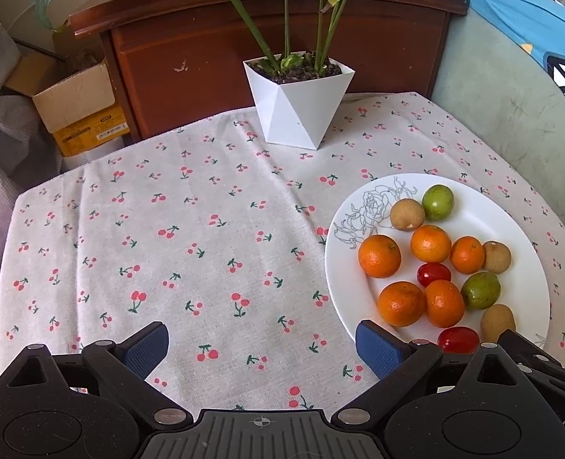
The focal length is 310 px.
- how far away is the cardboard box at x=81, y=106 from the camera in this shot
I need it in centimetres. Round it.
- 36 centimeters
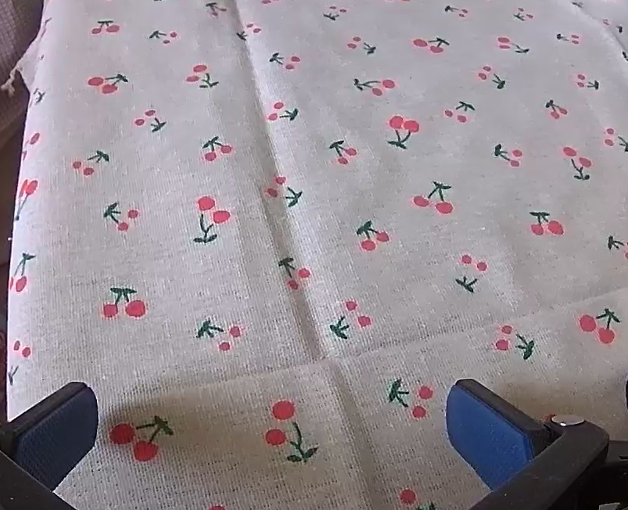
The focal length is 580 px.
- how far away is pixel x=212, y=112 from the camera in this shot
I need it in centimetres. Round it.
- 23 centimeters
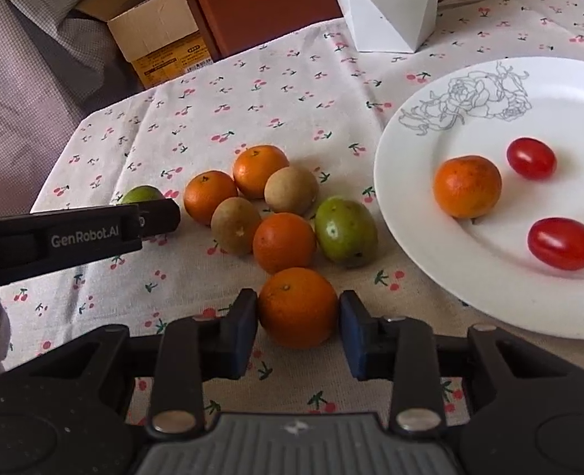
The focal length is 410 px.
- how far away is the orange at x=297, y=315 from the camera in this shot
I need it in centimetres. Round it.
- 13 centimeters
